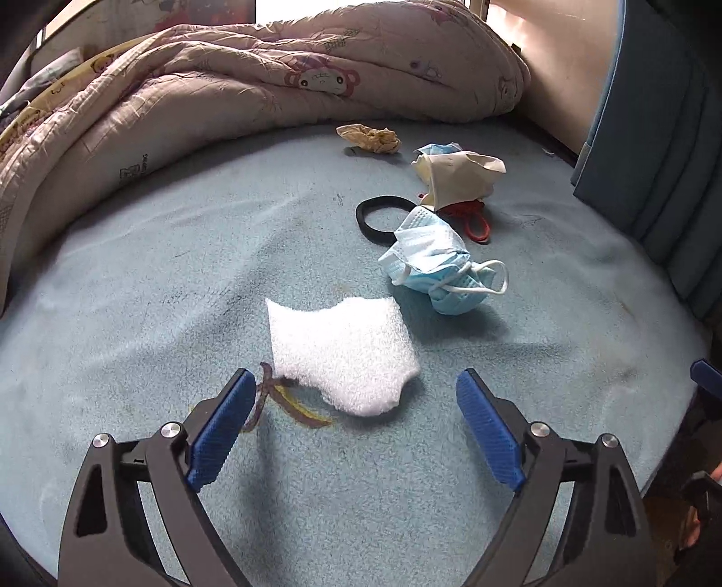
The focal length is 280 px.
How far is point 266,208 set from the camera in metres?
0.215

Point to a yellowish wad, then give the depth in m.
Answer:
(370,137), 0.276 m

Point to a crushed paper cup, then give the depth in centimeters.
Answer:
[456,176], 19.0 centimeters

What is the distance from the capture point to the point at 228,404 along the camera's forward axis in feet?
0.280

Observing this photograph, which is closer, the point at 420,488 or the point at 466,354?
the point at 420,488

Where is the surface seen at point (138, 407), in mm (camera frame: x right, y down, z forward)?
(-119, 58, 107)

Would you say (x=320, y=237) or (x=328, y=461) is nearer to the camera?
(x=328, y=461)

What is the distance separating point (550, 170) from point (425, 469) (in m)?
0.468

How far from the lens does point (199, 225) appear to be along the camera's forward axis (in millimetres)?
202

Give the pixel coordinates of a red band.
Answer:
(476, 223)

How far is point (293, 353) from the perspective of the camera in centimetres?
13.5

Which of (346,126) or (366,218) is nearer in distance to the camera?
(366,218)

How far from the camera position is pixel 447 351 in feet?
0.460

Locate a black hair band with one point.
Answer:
(375, 217)

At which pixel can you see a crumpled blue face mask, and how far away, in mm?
(433, 267), 137 mm

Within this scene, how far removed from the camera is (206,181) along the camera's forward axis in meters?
0.252

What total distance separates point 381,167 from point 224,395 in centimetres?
26.3

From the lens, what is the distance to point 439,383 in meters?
0.129

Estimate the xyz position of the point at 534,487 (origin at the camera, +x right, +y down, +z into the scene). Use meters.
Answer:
(0.043, 0.046, 0.046)

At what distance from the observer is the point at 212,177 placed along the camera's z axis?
0.257 metres

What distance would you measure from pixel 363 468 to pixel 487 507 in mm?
62

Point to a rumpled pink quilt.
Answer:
(226, 90)
